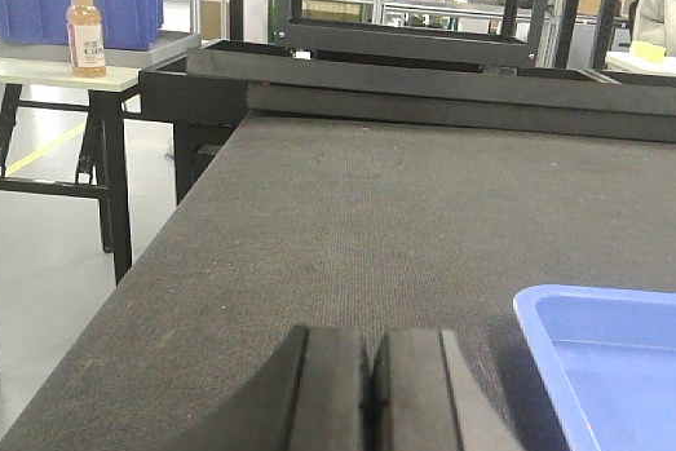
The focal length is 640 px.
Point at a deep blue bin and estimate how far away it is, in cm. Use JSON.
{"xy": [31, 8], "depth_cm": 123.5}
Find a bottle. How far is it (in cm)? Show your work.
Pixel: (84, 25)
Edge pixels: (68, 26), (101, 23)
Apparent size = √((101 − 68)² + (26 − 23)²) = 33 px
Real size ≈ 5.8 cm
Distance from the camera = focal length × real size / apparent size = 640 × 5.8 / 33 = 112.5 cm
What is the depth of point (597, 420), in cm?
34.2
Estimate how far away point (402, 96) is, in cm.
92.4
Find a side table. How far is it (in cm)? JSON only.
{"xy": [51, 70], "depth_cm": 121.2}
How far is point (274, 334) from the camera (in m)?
0.390
